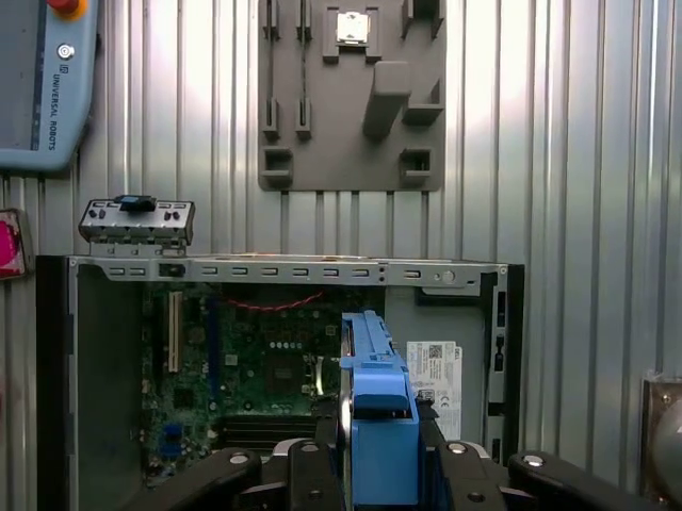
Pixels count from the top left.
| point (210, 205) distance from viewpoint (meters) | 0.477 |
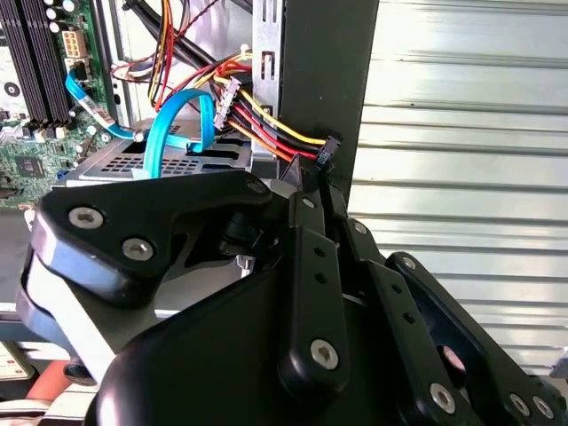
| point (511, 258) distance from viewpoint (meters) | 0.408 |
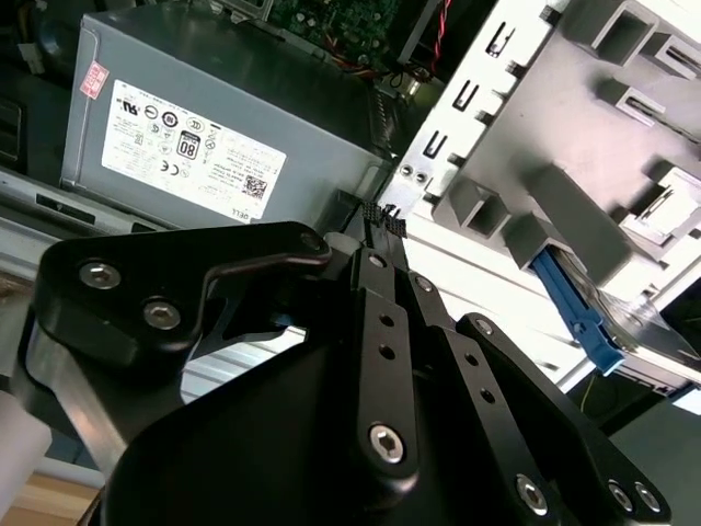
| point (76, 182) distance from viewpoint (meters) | 0.205 |
